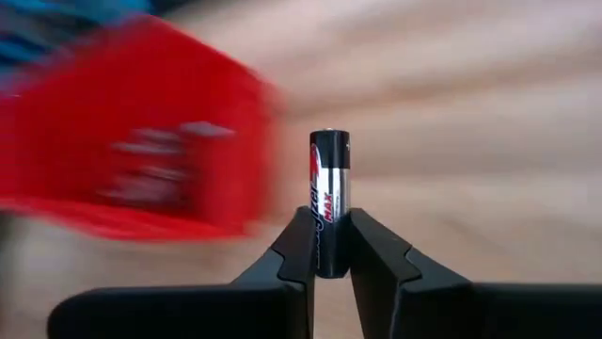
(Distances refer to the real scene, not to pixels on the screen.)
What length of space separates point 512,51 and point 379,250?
0.142 m

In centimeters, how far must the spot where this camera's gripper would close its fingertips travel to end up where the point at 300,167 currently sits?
9.7

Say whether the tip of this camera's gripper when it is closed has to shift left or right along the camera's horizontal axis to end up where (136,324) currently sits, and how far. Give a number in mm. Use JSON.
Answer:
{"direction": "left", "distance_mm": 30}

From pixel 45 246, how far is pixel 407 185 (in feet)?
1.396

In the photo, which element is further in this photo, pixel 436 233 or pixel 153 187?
pixel 153 187

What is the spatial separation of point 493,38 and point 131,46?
19.8cm

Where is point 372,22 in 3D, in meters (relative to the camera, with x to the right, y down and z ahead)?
(0.042, -0.096, 0.197)

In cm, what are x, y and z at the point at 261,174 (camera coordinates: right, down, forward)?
(-3.1, 0.3, 21.0)

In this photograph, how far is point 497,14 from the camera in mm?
160

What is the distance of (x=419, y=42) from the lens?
0.585 ft

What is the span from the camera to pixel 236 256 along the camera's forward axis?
21.5 centimetres

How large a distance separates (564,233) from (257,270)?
0.139m

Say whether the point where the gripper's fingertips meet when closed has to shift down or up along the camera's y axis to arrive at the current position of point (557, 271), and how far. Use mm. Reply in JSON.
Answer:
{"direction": "down", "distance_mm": 25}

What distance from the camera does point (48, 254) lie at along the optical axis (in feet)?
1.162

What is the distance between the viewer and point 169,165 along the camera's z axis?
25.3 centimetres

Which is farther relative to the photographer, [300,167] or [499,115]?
[300,167]

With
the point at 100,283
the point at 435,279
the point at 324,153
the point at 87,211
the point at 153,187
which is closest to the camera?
the point at 435,279

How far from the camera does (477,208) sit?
14.8 centimetres

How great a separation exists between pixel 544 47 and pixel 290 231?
0.155 metres

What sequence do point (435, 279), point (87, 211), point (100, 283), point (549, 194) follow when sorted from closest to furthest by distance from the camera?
1. point (435, 279)
2. point (549, 194)
3. point (87, 211)
4. point (100, 283)

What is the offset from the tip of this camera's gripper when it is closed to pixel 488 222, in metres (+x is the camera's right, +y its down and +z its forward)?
(0.076, 0.007, 0.036)

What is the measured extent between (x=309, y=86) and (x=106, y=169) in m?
0.229

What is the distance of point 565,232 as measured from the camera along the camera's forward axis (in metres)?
0.130

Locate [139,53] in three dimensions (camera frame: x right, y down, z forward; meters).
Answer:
(-0.098, -0.068, 0.177)

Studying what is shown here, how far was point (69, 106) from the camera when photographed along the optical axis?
24.9 centimetres

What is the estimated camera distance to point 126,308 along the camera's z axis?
3.4 centimetres

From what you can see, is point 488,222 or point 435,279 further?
point 488,222
